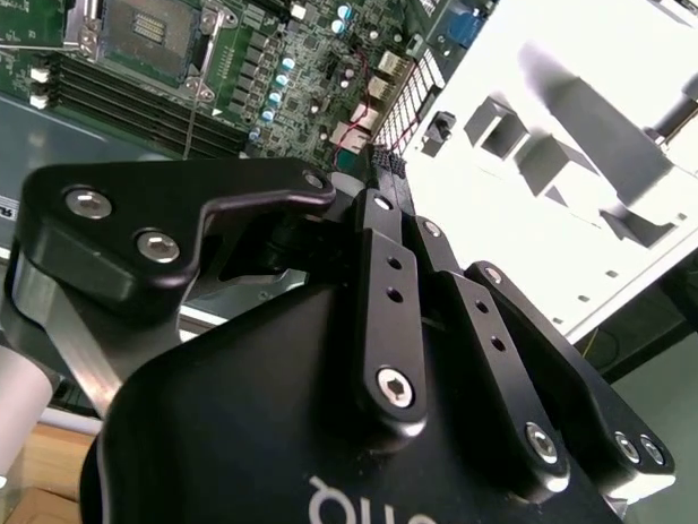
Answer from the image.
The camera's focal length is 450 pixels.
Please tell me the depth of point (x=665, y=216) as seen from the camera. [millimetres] 239 millimetres
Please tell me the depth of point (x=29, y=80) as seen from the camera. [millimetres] 316 millimetres
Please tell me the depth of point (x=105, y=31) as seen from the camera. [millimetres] 292 millimetres
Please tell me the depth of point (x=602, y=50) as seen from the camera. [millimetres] 315 millimetres
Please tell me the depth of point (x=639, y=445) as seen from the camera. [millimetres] 94 millimetres
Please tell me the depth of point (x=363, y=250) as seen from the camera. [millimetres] 101 millimetres
